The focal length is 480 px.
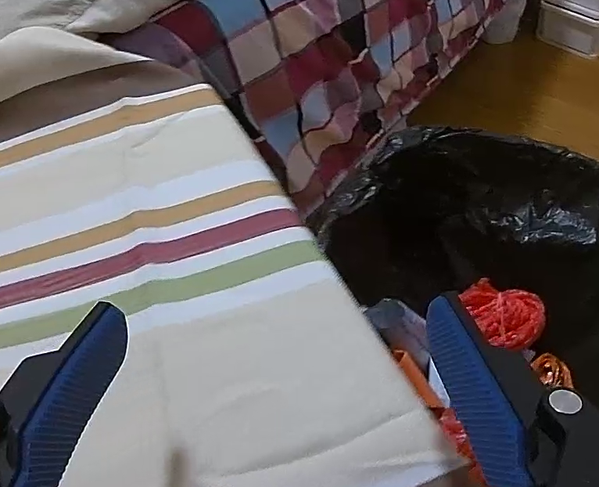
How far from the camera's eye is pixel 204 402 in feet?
0.489

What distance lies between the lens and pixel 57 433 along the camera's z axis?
3.14 inches

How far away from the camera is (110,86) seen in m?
0.272

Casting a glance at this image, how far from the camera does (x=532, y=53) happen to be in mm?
1463

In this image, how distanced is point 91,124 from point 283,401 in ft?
0.650

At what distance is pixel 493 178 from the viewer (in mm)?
338

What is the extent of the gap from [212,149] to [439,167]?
0.172 m

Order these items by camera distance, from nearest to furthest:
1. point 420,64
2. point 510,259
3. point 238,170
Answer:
1. point 238,170
2. point 510,259
3. point 420,64

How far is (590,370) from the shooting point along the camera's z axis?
0.286 meters

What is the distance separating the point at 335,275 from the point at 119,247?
0.299 ft

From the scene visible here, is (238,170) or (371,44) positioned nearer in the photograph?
(238,170)

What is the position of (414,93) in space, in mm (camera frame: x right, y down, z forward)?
(220, -278, 860)

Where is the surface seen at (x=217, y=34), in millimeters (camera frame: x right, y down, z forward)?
(-80, -204, 435)

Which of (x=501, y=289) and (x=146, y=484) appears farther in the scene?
(x=501, y=289)

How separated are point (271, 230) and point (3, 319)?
12.1cm

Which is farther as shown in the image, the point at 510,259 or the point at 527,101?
the point at 527,101

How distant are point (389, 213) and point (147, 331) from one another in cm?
20.7

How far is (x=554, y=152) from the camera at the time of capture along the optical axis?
1.040 ft

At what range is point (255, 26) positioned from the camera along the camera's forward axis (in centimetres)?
46.9

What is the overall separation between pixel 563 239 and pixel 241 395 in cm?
27.6

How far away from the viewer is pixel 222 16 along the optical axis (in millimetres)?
436

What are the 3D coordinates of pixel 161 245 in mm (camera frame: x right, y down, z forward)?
(-57, 1, 194)

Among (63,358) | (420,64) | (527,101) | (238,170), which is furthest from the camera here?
(527,101)
